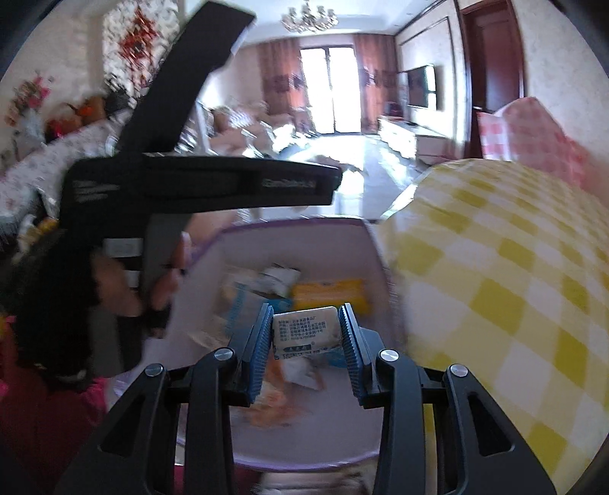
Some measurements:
the spot at pixel 324,415-to-spot at pixel 348,95 depth gap = 156.3in.
distant one of the spot at pixel 381,98, the spot at pixel 466,246 = The spot at pixel 381,98.
the spot at pixel 272,124 depth estimate = 158.8in.
the spot at pixel 348,95 / the spot at pixel 466,246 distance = 206.7in.
greater camera distance (the spot at pixel 148,192, the spot at pixel 414,223) = The spot at pixel 414,223.
